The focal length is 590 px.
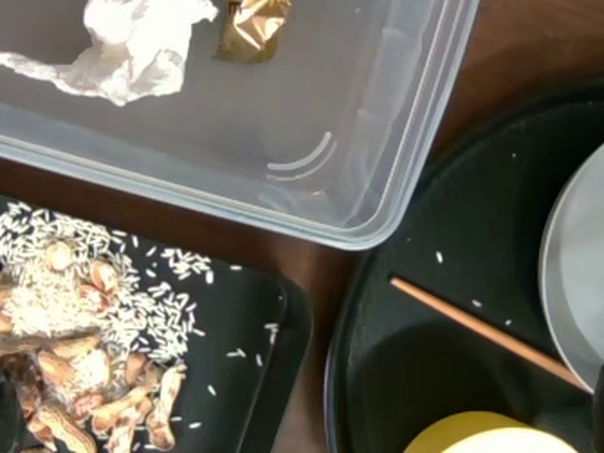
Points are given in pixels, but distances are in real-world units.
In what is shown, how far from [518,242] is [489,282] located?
0.029m

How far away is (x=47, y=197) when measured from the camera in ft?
1.037

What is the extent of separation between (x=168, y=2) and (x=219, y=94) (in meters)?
0.066

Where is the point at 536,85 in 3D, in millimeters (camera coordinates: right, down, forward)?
(138, -83, 337)

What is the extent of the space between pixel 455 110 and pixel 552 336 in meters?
0.141

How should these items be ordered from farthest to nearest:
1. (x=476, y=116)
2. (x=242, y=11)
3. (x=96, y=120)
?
(x=476, y=116) > (x=96, y=120) > (x=242, y=11)

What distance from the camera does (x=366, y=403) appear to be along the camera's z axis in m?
0.352

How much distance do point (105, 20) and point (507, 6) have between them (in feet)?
0.729

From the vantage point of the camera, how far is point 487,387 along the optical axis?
35.8 cm

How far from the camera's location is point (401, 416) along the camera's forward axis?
1.165 ft

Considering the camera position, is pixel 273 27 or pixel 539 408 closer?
pixel 273 27

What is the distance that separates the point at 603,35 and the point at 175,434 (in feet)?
1.120

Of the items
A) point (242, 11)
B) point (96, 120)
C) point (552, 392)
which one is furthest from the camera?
point (552, 392)

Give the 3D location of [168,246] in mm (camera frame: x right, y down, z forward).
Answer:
(-73, 10, 325)

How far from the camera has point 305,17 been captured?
0.315 meters

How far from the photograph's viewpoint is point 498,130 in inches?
13.06

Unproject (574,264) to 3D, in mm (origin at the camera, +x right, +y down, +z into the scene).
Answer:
(164, 22, 351)

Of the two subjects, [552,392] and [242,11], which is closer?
[242,11]

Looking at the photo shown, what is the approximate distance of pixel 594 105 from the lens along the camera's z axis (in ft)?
1.107

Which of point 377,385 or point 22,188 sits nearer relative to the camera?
point 22,188

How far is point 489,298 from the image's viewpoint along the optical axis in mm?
350

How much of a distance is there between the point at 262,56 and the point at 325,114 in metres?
0.052

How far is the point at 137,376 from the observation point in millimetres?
330
